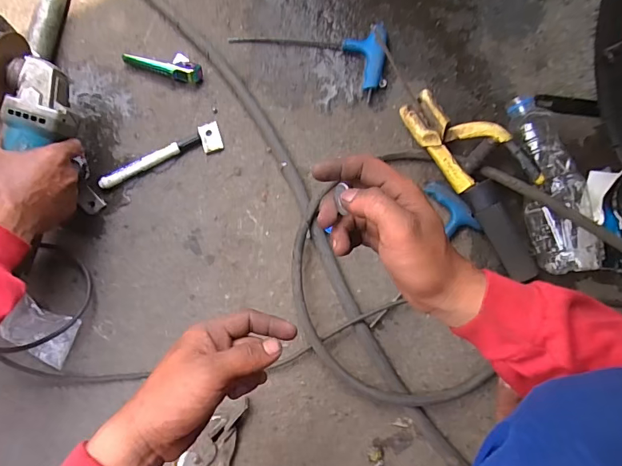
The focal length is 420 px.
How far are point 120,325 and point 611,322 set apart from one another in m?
0.516

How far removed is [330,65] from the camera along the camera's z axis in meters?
0.539

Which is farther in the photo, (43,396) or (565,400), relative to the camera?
(43,396)

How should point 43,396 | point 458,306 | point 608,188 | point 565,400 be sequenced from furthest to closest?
1. point 43,396
2. point 608,188
3. point 458,306
4. point 565,400

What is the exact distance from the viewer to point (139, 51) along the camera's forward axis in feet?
1.821

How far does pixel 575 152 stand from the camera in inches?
20.54

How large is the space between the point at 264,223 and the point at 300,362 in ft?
0.588

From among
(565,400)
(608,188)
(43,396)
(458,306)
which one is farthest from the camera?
(43,396)

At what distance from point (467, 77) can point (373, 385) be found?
1.299 feet

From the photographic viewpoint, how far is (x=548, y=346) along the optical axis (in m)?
0.275

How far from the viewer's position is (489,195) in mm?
481

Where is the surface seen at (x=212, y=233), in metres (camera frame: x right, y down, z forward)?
(-0.126, 0.000, 0.544)

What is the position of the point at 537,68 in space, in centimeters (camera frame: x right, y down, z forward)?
(28.1, -20.4, 52.5)

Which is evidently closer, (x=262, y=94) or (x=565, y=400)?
(x=565, y=400)

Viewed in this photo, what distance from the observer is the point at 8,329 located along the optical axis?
536mm

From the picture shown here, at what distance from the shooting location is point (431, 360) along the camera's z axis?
515 mm

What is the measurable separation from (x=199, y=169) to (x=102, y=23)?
0.235 meters

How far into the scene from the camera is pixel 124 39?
0.558 meters

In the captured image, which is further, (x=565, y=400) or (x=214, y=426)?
(x=214, y=426)

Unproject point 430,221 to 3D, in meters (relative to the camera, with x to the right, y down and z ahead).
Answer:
(0.081, -0.008, 0.288)

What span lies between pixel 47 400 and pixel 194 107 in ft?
1.359

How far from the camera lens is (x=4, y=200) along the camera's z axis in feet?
1.358

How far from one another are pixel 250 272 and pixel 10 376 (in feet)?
1.082
